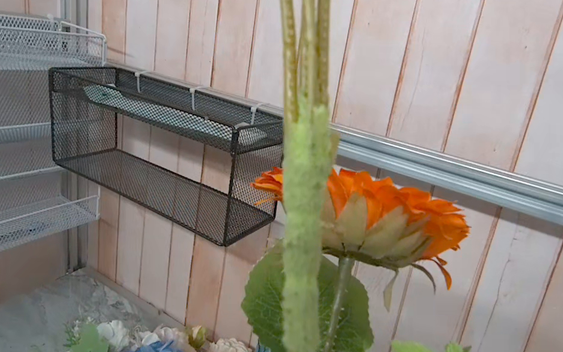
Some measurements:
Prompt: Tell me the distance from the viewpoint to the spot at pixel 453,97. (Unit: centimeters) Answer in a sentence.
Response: From the lens, the spot at pixel 453,97 is about 45.3 cm away.

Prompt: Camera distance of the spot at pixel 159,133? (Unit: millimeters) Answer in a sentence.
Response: The camera sees the spot at pixel 159,133 at a depth of 689 mm.

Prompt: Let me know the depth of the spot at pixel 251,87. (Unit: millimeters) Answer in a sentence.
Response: In this image, the depth of the spot at pixel 251,87 is roughly 585 mm.

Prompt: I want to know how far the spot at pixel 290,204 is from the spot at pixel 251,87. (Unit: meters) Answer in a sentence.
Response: The distance separating the spot at pixel 290,204 and the spot at pixel 251,87 is roughly 0.523 m.

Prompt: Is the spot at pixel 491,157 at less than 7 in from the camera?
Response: No.

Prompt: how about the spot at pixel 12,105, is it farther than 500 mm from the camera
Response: Yes.

